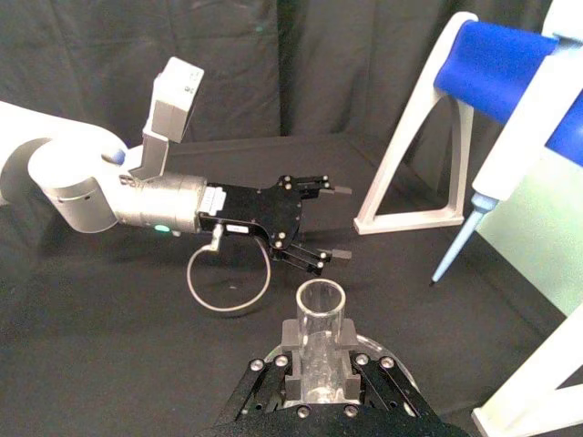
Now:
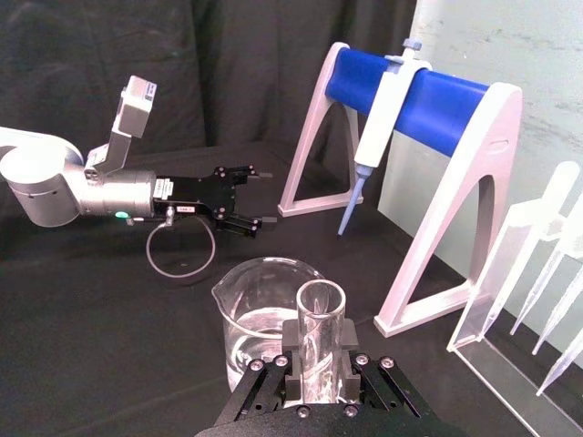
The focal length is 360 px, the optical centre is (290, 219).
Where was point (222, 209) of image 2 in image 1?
[282, 235]
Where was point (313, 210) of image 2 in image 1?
[398, 229]
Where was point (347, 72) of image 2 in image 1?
[470, 55]
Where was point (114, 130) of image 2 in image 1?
[146, 131]
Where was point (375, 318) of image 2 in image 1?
[475, 411]
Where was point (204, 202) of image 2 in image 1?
[260, 223]
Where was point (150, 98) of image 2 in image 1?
[191, 90]
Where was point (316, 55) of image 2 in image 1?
[421, 30]
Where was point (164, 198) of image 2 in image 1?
[212, 213]
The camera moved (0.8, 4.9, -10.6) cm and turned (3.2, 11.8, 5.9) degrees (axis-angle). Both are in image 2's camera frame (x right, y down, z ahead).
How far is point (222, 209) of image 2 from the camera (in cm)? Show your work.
Same point in image 1: (282, 235)
Lens distortion: small
Without the rotation = (282, 235) rotated by (-3.2, -11.8, -5.9) degrees = (209, 261)
Disparity in y = 261 - 209 = 52 px
Pixels from centre = 261 - 219 = 42 px
Depth = (focal length × move down - pixels from centre × move ahead) / disparity = (360 × 4.9 - 42 × (-10.6)) / 52 = (1764 - (-445.2)) / 52 = 2209.2 / 52 = 42.5 cm
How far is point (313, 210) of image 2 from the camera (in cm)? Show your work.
Same point in image 1: (398, 229)
Lens distortion: small
Without the rotation = (398, 229) rotated by (-3.2, -11.8, -5.9) degrees = (323, 241)
Disparity in y = 241 - 210 = 31 px
Pixels from centre = 241 - 219 = 22 px
Depth = (focal length × move down - pixels from centre × move ahead) / disparity = (360 × 4.9 - 22 × (-10.6)) / 31 = (1764 - (-233.2)) / 31 = 1997.2 / 31 = 64.4 cm
